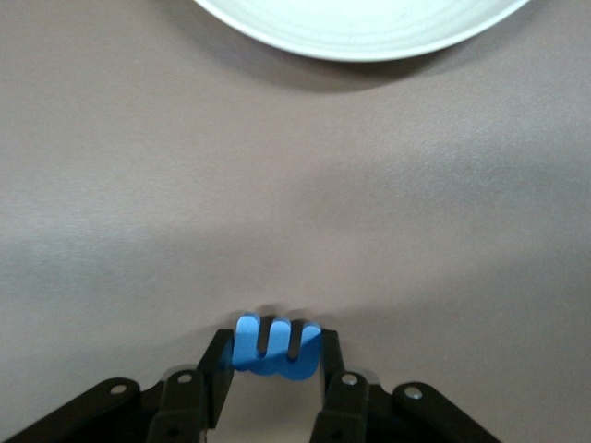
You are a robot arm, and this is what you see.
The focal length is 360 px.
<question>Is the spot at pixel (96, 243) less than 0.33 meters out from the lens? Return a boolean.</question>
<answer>True</answer>
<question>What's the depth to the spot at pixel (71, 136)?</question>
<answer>0.16 meters.</answer>
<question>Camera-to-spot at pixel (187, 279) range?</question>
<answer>0.17 meters.</answer>
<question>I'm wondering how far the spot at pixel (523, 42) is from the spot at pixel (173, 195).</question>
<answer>0.17 meters.</answer>
